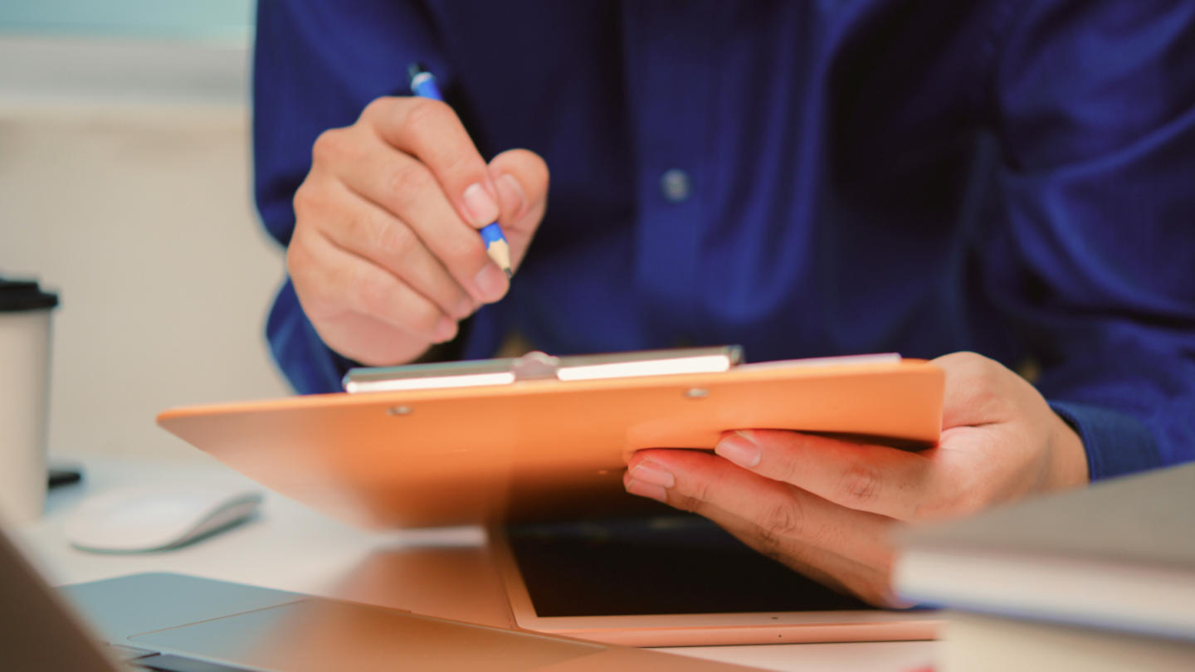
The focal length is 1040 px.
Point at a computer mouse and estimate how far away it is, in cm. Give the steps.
Position in the image: (157, 515)
Edges: (65, 530), (260, 501)
Span in the image = sqrt((260 - 65)^2 + (530 - 501)^2) = 197 px
Actual span ≈ 8.6 cm
Depth = focal length * actual span / span in the image = 1040 * 8.6 / 197 = 45.4 cm
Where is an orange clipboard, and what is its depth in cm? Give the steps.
Position in the image: (540, 430)
Edges: (170, 430), (941, 389)
Span in the image = sqrt((941 - 170)^2 + (430 - 389)^2) = 772 px
Actual span ≈ 22.0 cm
Depth = focal length * actual span / span in the image = 1040 * 22.0 / 772 = 29.6 cm
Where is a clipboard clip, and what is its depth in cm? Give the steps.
Position in the image: (543, 367)
Edges: (343, 382), (741, 357)
Span in the image = sqrt((741 - 343)^2 + (382 - 357)^2) = 399 px
Actual span ≈ 11.7 cm
Depth = focal length * actual span / span in the image = 1040 * 11.7 / 399 = 30.5 cm
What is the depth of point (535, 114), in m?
0.619
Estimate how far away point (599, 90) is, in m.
0.616
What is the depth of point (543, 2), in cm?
59.2
